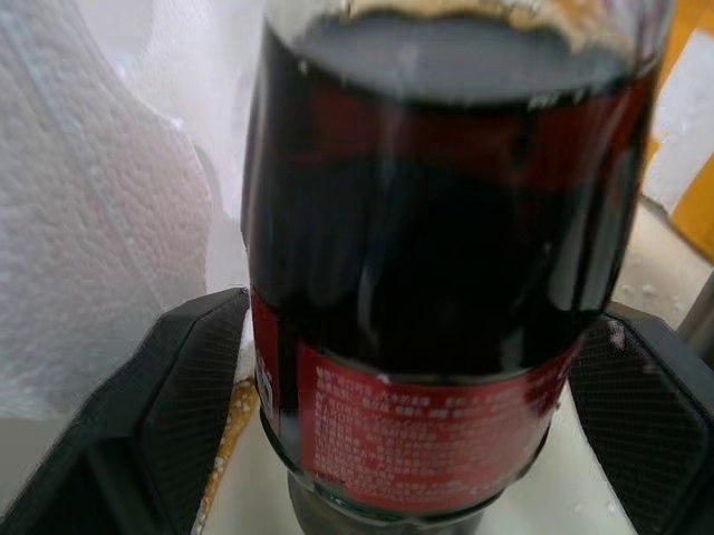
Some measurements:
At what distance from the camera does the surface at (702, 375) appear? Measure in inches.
2.5 inches.

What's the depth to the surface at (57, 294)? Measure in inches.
2.6 inches.

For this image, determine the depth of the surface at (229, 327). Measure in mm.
81 millimeters.

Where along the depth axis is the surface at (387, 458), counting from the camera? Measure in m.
0.060 meters.

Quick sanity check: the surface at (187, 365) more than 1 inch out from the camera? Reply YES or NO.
YES.

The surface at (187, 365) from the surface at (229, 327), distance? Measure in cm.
1.5 centimeters.

